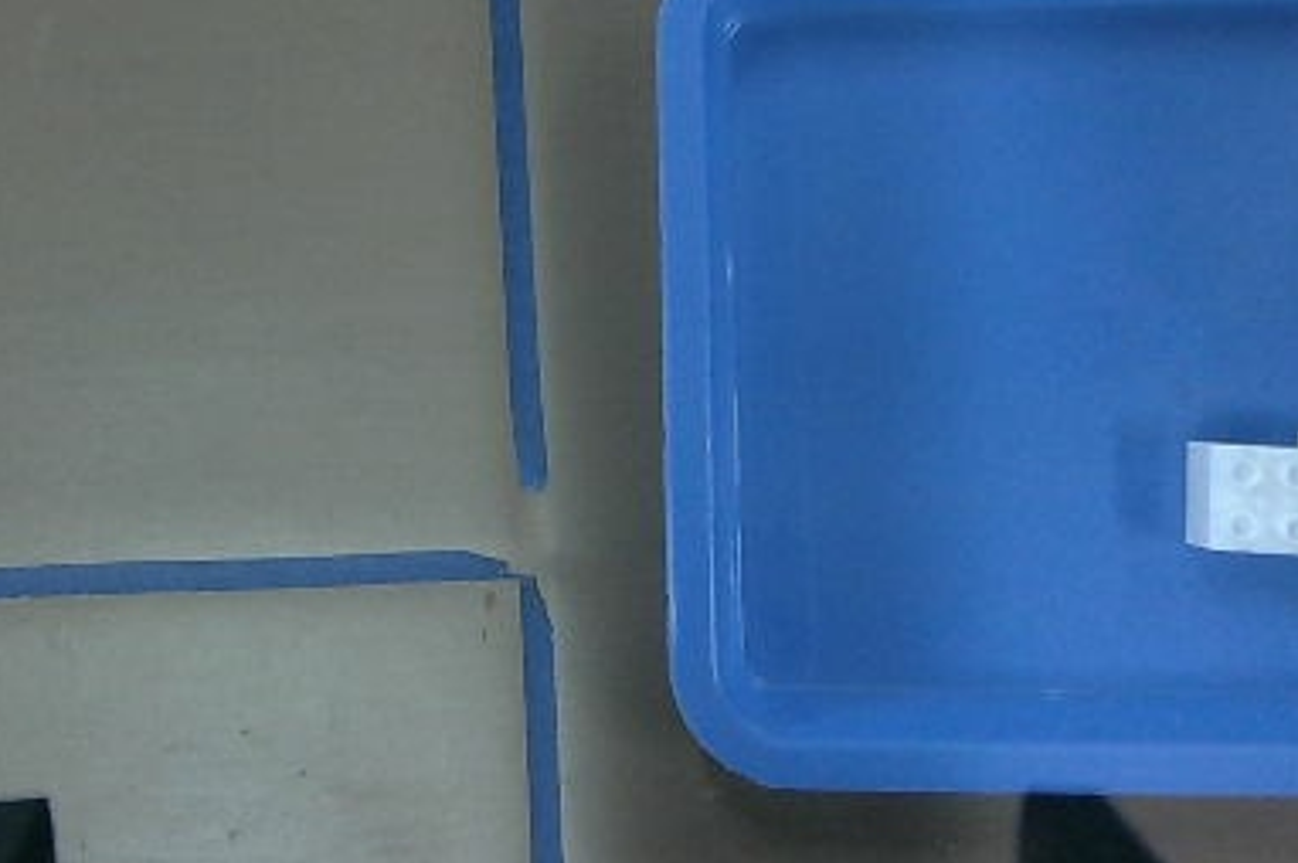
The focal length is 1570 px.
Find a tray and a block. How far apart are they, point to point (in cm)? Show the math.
Tray: at (1051, 191), depth ≈ 50.4 cm
Block: at (1248, 494), depth ≈ 47.2 cm
Offset in the image plane ≈ 10.3 cm
Depth offset = 50.4 − 47.2 = 3.2 cm
Total distance = √(offset in the image plane² + depth offset²) = √(10.3² + 3.2²) = 10.8 cm
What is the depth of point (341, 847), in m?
0.509
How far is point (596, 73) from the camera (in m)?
0.523
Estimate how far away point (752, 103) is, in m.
0.514
